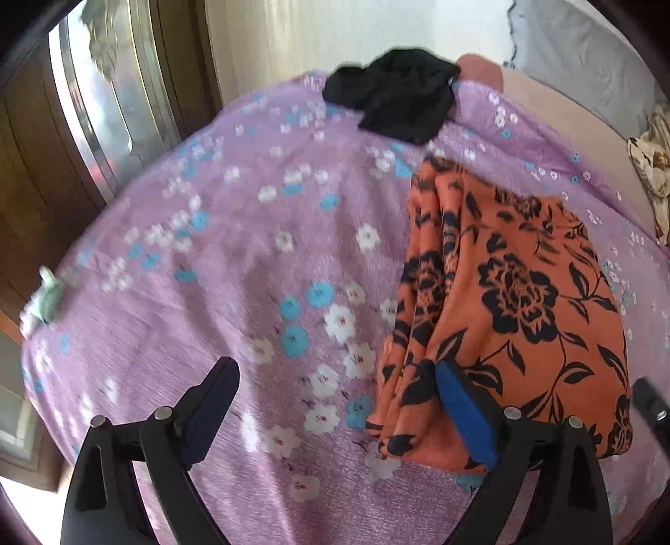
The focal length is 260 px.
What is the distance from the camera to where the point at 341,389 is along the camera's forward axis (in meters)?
0.15

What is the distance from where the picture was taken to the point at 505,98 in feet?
1.07

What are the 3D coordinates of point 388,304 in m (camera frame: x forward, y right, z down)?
(0.188, 0.041, 0.012)

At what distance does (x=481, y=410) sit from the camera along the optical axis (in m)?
0.07

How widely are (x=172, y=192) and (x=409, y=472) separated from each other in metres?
0.41

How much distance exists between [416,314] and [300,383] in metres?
0.08

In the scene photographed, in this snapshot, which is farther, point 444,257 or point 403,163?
point 403,163

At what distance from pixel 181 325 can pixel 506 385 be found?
218 millimetres

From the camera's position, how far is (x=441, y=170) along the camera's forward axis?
0.684 feet

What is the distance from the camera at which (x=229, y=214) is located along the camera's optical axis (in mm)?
255

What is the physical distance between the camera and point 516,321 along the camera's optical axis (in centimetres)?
12.8

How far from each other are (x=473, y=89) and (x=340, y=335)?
566mm

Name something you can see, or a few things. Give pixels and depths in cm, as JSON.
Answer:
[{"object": "folded orange cloth", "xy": [523, 302], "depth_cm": 13.8}, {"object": "black garment", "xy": [398, 98], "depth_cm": 35.5}, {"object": "purple bed", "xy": [234, 260], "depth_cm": 21.2}]

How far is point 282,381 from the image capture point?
0.495 ft

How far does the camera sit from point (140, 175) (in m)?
0.35

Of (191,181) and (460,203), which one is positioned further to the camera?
(191,181)

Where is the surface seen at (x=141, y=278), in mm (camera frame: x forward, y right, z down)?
(202, -190, -9)

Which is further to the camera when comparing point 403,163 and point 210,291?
point 403,163
